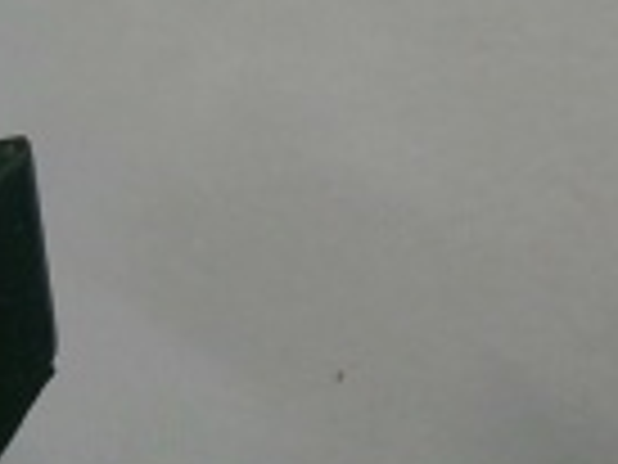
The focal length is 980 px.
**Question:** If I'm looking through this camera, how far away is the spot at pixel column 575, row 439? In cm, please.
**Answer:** 15.8 centimeters or so.

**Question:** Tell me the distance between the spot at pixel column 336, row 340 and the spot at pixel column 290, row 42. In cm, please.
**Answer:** That's roughly 6.4 centimeters.

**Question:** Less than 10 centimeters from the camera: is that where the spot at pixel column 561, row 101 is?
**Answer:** Nope

